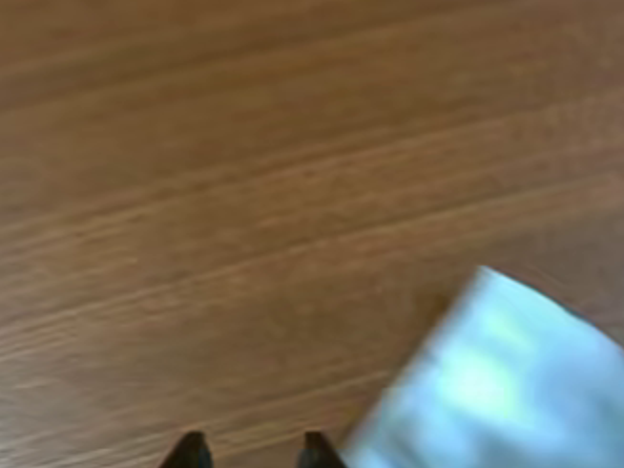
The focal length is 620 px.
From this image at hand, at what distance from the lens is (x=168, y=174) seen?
7.54 inches

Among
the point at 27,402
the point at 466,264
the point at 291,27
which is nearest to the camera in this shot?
the point at 27,402

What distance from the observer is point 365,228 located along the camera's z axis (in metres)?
0.188

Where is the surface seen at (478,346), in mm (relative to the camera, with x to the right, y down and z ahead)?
(45, 31, 175)

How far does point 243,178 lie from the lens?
7.56 inches

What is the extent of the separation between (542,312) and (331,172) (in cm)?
7.3

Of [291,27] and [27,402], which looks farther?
[291,27]

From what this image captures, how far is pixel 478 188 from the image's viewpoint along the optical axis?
195 millimetres

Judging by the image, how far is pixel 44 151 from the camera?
192 mm

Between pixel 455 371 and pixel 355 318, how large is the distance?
0.030 metres

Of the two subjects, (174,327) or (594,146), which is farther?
(594,146)

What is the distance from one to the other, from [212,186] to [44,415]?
82mm

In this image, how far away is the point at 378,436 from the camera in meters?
0.167

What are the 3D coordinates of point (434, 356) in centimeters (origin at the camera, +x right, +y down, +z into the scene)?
(3.3, 3.4, 17.5)

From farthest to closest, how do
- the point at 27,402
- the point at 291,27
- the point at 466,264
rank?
the point at 291,27 > the point at 466,264 > the point at 27,402

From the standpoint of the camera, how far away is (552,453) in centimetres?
16.7

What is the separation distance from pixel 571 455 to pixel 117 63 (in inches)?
7.12

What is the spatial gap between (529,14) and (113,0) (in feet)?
0.474

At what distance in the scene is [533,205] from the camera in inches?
7.61

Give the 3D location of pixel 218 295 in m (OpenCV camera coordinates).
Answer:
(-0.027, 0.018, 0.179)

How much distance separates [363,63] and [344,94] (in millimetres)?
14

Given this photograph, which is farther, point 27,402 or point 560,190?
point 560,190

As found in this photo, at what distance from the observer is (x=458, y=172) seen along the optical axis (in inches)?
7.72
